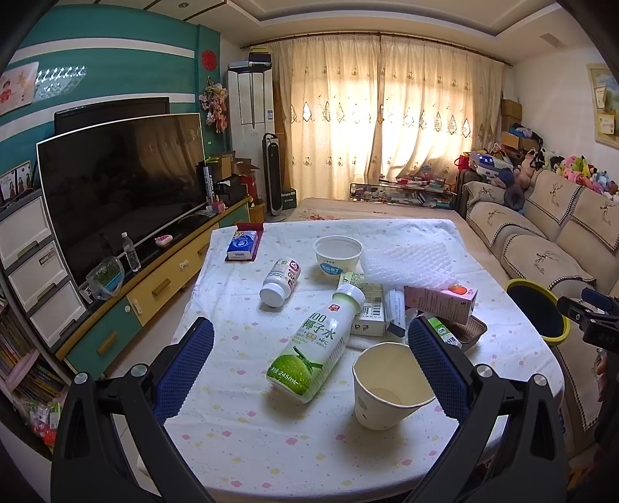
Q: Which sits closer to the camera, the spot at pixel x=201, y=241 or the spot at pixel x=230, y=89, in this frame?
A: the spot at pixel x=201, y=241
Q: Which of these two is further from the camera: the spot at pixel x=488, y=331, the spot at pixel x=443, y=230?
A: the spot at pixel x=443, y=230
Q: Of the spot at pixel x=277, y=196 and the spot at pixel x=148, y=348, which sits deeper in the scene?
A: the spot at pixel x=277, y=196
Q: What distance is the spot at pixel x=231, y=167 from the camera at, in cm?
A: 211 cm
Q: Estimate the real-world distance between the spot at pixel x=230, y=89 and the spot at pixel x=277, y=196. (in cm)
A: 136 cm
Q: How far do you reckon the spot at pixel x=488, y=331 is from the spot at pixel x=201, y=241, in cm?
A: 169 cm
